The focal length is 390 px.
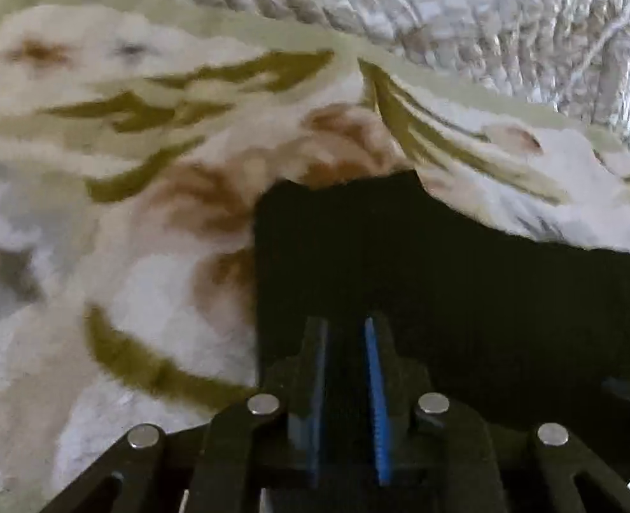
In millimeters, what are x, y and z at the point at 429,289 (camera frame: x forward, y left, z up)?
(191, -57, -17)

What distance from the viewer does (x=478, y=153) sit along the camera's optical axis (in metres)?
0.345

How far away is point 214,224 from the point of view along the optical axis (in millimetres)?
200

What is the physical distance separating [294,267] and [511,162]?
0.985ft

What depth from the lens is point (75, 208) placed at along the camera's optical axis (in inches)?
6.54

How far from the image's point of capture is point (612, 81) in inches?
19.21

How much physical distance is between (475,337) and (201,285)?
13.7 centimetres

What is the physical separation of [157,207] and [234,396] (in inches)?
4.16

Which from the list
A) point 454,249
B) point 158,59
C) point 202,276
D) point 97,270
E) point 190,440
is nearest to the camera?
point 190,440

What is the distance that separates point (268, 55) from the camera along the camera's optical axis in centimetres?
32.1

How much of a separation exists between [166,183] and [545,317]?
242mm

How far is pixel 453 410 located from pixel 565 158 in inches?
18.61

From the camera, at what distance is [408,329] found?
175 millimetres

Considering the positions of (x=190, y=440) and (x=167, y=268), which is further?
(x=167, y=268)

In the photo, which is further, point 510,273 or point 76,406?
point 510,273

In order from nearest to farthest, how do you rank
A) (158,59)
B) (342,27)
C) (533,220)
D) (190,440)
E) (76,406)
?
(190,440) < (76,406) < (158,59) < (533,220) < (342,27)

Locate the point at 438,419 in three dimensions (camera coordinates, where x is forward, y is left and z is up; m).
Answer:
(0.072, -0.024, -0.033)

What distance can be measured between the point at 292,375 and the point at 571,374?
203mm

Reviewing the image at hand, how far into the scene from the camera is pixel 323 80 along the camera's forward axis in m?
0.308

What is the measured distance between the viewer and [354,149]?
0.830ft

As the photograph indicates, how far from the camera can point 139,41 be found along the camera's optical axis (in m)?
0.264

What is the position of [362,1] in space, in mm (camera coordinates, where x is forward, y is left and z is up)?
(390, -53, 301)
